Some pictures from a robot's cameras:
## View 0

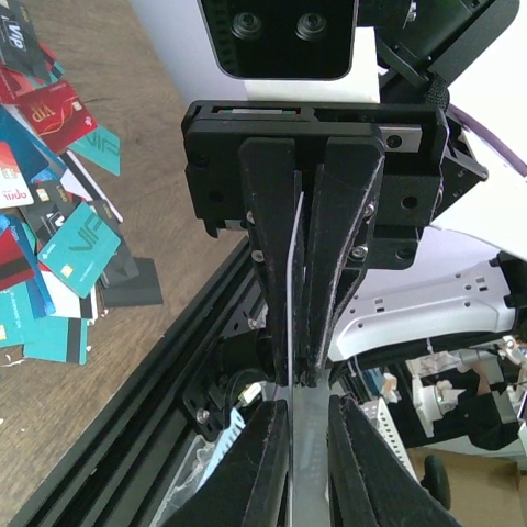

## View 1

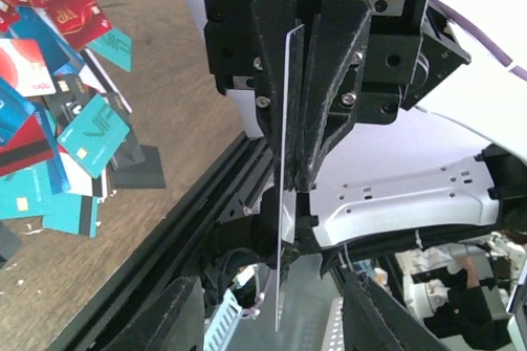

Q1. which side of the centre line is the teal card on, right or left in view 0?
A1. left

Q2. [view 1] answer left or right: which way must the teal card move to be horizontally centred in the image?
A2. right

